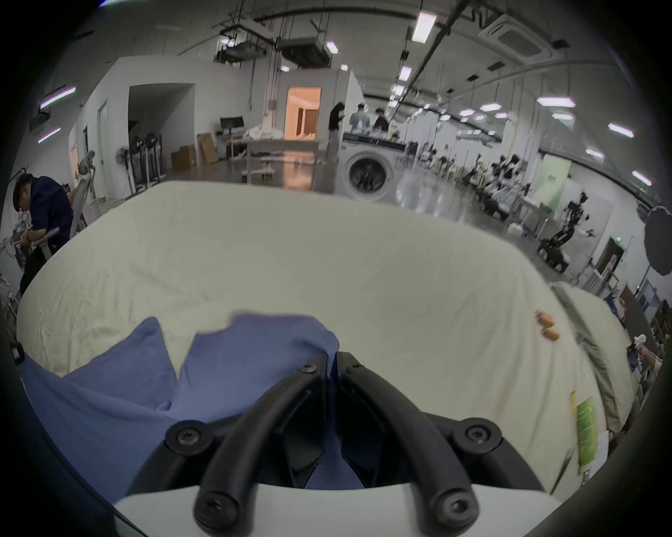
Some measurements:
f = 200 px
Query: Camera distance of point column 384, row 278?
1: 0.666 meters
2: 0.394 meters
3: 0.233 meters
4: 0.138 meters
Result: 2
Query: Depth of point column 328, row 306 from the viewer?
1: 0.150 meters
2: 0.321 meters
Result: 2
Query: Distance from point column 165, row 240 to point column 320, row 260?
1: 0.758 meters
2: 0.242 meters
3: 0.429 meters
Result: 3
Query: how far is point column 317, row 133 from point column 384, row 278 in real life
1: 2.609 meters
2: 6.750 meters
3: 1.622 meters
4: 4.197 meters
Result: 2
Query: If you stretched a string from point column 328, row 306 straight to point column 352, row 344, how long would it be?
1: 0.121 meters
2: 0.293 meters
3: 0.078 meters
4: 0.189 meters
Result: 3
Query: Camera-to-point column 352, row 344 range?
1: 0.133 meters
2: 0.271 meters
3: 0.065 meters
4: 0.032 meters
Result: 2
